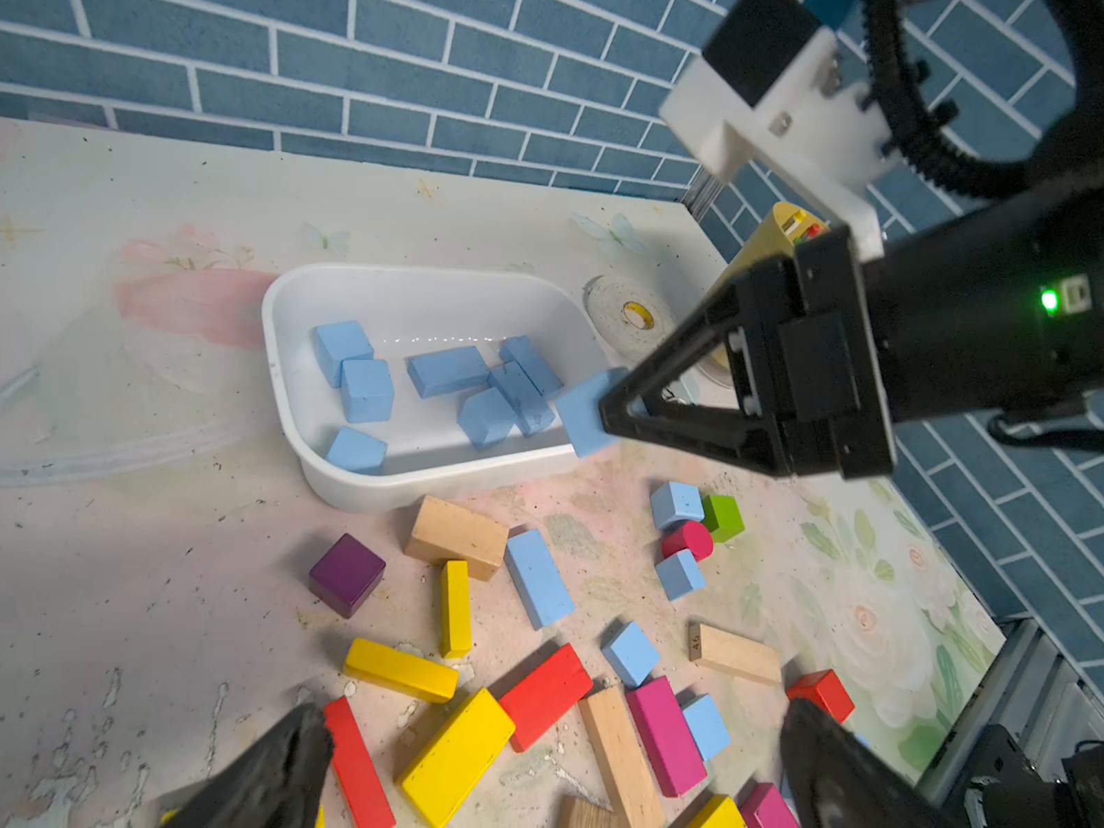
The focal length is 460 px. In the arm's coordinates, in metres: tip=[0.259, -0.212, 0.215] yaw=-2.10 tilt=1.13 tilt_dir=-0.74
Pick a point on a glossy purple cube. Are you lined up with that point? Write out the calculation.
Glossy purple cube: pixel (347, 574)
Where the gripper would land, going straight down: (395, 763)
Error right in the picture ~ -0.046 m
Error up in the picture ~ 0.080 m
Picture right, in the arm's axes = (cos(yaw), sin(yaw)) = (cos(-2.10), sin(-2.10)) = (-0.505, -0.863)
Picture up, in the arm's axes = (-sin(yaw), cos(yaw)) = (0.863, -0.505)
Move = error right * picture right + error up * picture up = -0.046 * (-0.505, -0.863) + 0.080 * (0.863, -0.505) = (0.092, -0.001) m
Target = tip + move = (0.259, -0.212) + (0.092, -0.001) = (0.351, -0.213) m
Distance to move = sqrt(0.092**2 + (-0.001)**2) = 0.092 m
Lined up (within 0.02 m)? 0.092 >= 0.02, so no
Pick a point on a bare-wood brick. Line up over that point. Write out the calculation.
Bare-wood brick: pixel (457, 535)
Where the gripper would land, going straight down: (395, 763)
Error right in the picture ~ 0.012 m
Error up in the picture ~ 0.112 m
Picture right, in the arm's axes = (cos(yaw), sin(yaw)) = (cos(-2.10), sin(-2.10)) = (-0.505, -0.863)
Picture up, in the arm's axes = (-sin(yaw), cos(yaw)) = (0.863, -0.505)
Move = error right * picture right + error up * picture up = 0.012 * (-0.505, -0.863) + 0.112 * (0.863, -0.505) = (0.091, -0.067) m
Target = tip + move = (0.259, -0.212) + (0.091, -0.067) = (0.350, -0.279) m
Distance to move = sqrt(0.091**2 + (-0.067)**2) = 0.113 m
Lined up already (within 0.02 m)? 0.113 >= 0.02, so no
